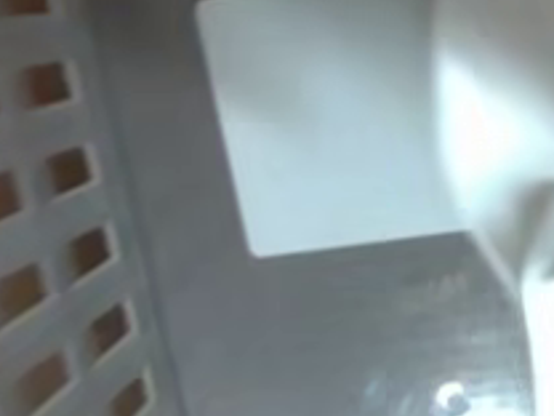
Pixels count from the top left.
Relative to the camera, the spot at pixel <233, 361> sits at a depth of 16.5 centimeters.
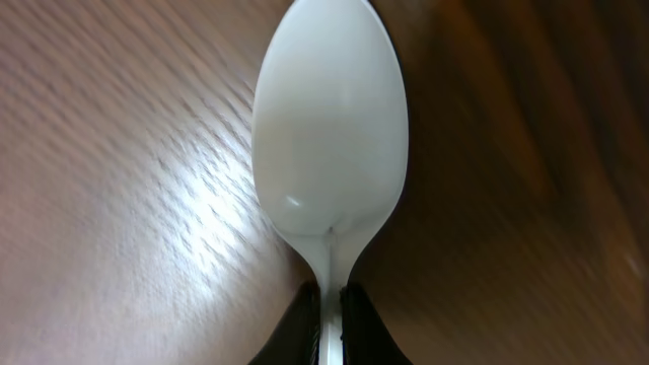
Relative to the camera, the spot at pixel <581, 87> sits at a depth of 7.7 centimeters.
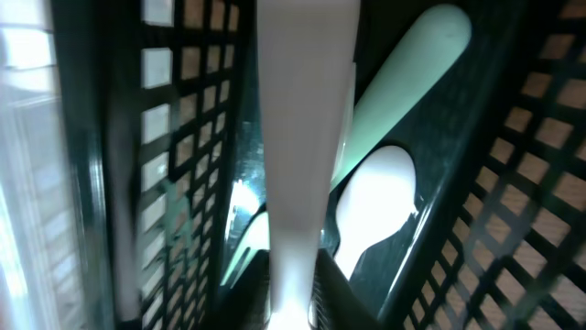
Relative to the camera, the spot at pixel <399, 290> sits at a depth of 15.9 centimeters.
